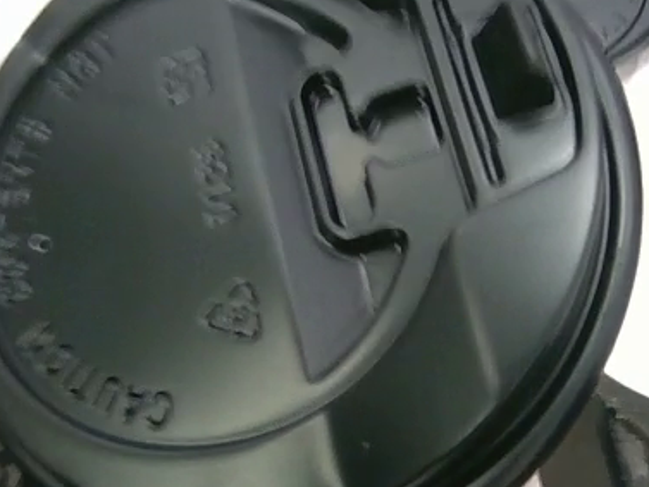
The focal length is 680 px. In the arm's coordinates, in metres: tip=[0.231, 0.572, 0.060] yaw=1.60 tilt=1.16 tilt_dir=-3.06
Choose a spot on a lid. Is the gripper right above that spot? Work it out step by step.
Lid: at (291, 250)
Spot straight below the gripper: (343, 356)
Offset right in the image ≈ 0.007 m, after correcting for the viewing angle (in raw pixels, the point is left of the landing spot)
Offset up in the image ≈ -0.001 m
Image right, in the arm's axes = (cos(yaw), sin(yaw)) = (cos(1.60), sin(1.60)) = (-0.029, 1.000)
Image up, in the arm's axes = (-sin(yaw), cos(yaw)) = (-1.000, -0.029)
Move = offset right × image right + offset up × image up = 0.007 × (-0.029, 1.000) + (-0.001) × (-1.000, -0.029) = (0.001, 0.007) m
Goal = tip + move = (0.231, 0.572) + (0.001, 0.007) = (0.232, 0.579) m
Distance to move = √(0.001² + 0.007²) = 0.007 m
Lined up (within 0.02 m)? 0.007 < 0.02, so yes
